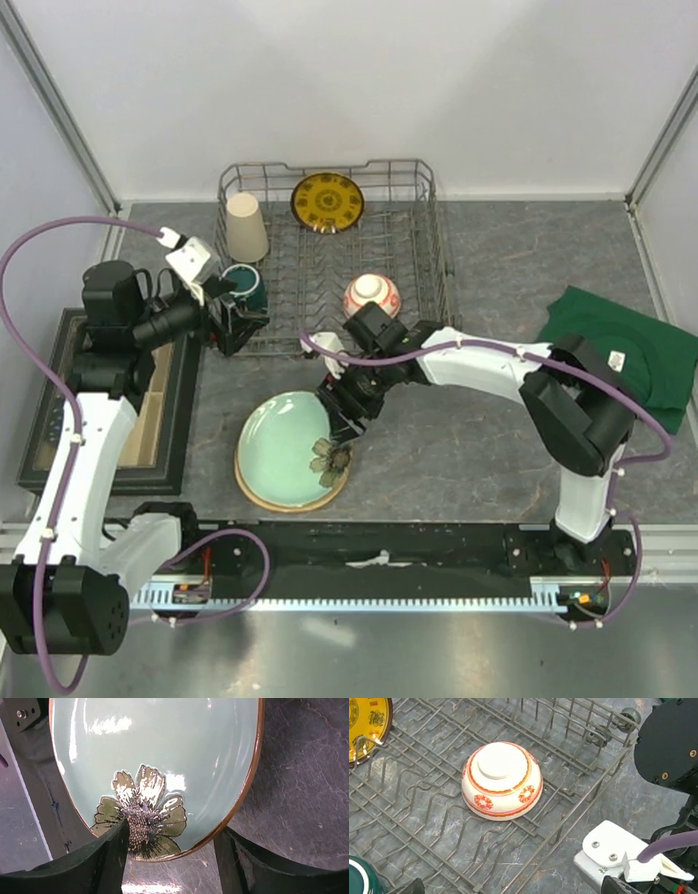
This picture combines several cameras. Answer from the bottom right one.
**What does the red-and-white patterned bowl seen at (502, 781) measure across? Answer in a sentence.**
It measures about 105 millimeters.

